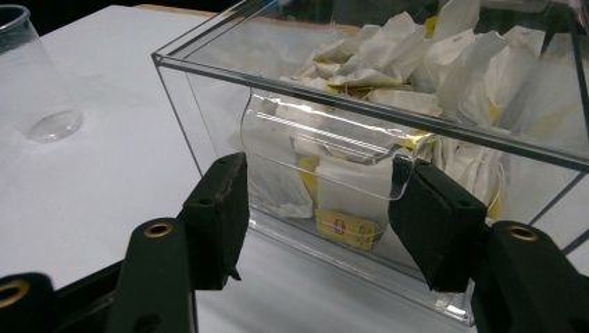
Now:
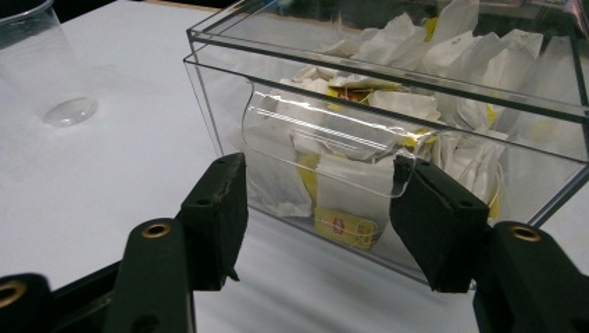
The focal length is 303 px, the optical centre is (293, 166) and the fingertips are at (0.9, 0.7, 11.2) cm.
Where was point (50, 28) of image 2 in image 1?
[29, 41]
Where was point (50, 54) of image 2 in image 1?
[30, 68]
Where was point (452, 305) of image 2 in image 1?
out of view
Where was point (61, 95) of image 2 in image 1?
[45, 109]
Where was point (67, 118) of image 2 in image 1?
[52, 133]
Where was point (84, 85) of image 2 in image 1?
[68, 98]
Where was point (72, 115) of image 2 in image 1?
[57, 130]
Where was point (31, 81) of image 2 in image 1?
[11, 96]
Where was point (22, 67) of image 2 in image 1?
[2, 83]
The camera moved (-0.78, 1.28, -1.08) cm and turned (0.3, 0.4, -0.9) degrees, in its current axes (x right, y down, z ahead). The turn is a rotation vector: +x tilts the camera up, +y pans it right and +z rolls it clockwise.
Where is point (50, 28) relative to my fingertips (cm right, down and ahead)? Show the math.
Same point in image 1: (29, 41)
Lens distortion: small
Corrected for the turn = (29, 41) rotated by (-0.3, -0.4, 0.9) degrees = (28, 38)
Shift in x = 28 − 50 = -22 px
Pixels from centre = 28 − 293 = -265 px
Depth = (focal length × move right − pixels from centre × move ahead) / shift = (303 × (-0.78) − (-265) × (-1.08)) / (-22) = (-236.34 − 286.2) / (-22) = -522.54 / (-22) = 23.8 cm
Right of the camera ≈ -19.3 cm
Down from the camera ≈ -10.9 cm
Offset = (right, down, depth) − fingertips = (-19.3, -10.9, 23.8) − (0.9, 0.7, 11.2) = (-20.2, -11.6, 12.6) cm
Between the fingers? no
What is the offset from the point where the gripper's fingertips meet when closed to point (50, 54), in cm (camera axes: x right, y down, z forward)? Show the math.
Same point in image 1: (30, 68)
Lens distortion: small
Corrected for the turn = (30, 68) rotated by (-0.3, -0.4, 0.9) degrees = (28, 65)
Shift in x = 28 − 50 = -22 px
Pixels from centre = 28 − 293 = -265 px
Depth = (focal length × move right − pixels from centre × move ahead) / shift = (303 × (-0.78) − (-265) × (-1.08)) / (-22) = (-236.34 − 286.2) / (-22) = -522.54 / (-22) = 23.8 cm
Right of the camera ≈ -19.3 cm
Down from the camera ≈ -8.8 cm
Offset = (right, down, depth) − fingertips = (-19.3, -8.8, 23.8) − (0.9, 0.7, 11.2) = (-20.2, -9.5, 12.6) cm
Between the fingers? no
